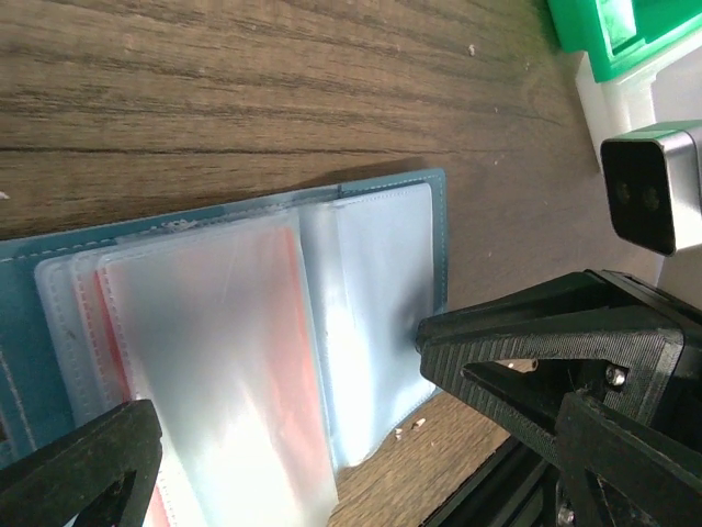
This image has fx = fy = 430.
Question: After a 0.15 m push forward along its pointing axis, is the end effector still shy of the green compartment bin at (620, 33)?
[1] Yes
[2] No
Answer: [1] Yes

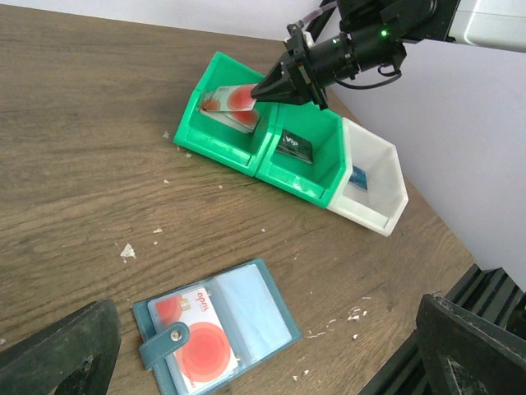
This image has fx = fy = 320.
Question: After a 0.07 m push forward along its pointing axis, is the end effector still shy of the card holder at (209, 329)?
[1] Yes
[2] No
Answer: [1] Yes

